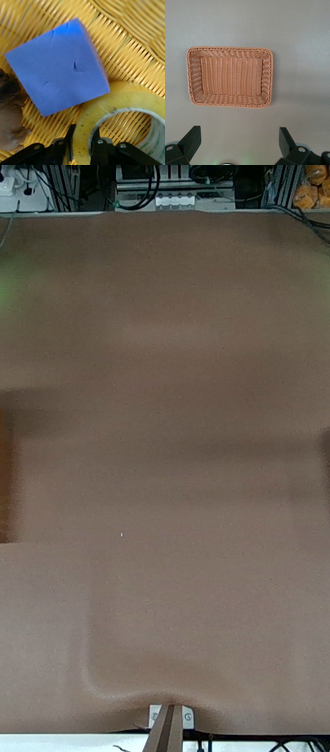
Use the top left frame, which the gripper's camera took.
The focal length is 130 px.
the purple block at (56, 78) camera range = 0.098 m
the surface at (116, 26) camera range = 0.141 m
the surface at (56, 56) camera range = 0.094 m
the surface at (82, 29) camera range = 0.095 m
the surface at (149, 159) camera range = 0.089 m
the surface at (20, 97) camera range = 0.138 m
